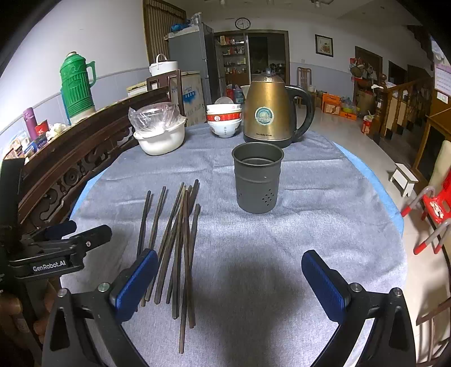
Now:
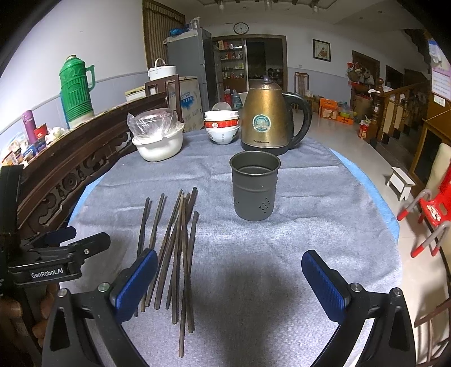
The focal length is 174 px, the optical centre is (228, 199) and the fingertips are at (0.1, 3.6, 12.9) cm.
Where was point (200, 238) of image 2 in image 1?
[202, 231]
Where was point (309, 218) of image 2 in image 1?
[313, 211]
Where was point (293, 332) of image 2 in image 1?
[297, 328]
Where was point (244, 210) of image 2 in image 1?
[247, 202]
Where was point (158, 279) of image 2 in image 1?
[159, 273]
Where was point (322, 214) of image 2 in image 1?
[327, 207]
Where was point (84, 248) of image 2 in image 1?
[86, 241]
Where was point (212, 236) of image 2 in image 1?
[214, 228]
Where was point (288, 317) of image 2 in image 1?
[292, 312]
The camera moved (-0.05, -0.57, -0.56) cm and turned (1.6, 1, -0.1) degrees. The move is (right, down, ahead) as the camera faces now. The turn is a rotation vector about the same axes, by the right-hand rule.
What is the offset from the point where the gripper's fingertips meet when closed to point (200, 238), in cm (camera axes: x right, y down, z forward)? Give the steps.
In image 1: (202, 231)
Lens distortion: small
With the camera's turn undone = (202, 231) rotated by (-1.6, -1, 0.1) degrees = (199, 236)
Disparity in y = 236 - 238 = -2 px, too small to triangulate
Depth by eye ≈ 27.9 cm
Right of the camera ≈ -4.5 cm
Down from the camera ≈ 6.5 cm
Offset = (right, down, depth) - fingertips = (-4.5, 6.5, 27.9) - (0.1, 3.6, 12.9) = (-4.6, 2.9, 15.0) cm
Is that point where the fingertips would close? no
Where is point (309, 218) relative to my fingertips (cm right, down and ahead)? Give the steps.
In image 1: (313, 211)
Lens distortion: small
With the camera's turn undone = (313, 211) rotated by (-1.6, -1, 0.1) degrees = (309, 216)
Disparity in y = 216 - 218 = -2 px, too small to triangulate
Depth by eye ≈ 28.4 cm
Right of the camera ≈ 14.6 cm
Down from the camera ≈ 3.4 cm
Offset = (right, down, depth) - fingertips = (14.6, 3.4, 28.4) - (0.1, 3.6, 12.9) = (14.5, -0.2, 15.5) cm
Is that point where the fingertips would close? no
